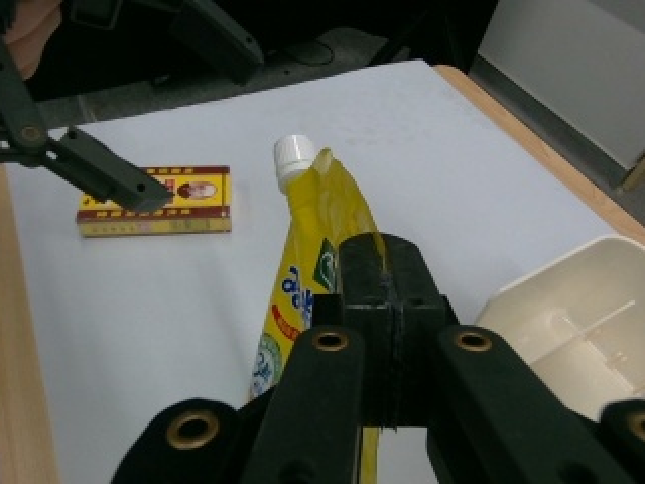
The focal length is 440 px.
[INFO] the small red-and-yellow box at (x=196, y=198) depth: 37.5 cm
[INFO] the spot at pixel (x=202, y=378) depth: 30.3 cm
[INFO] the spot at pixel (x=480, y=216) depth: 41.9 cm
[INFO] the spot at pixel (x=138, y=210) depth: 16.5 cm
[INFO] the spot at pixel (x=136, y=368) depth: 30.4 cm
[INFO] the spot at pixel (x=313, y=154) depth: 19.2 cm
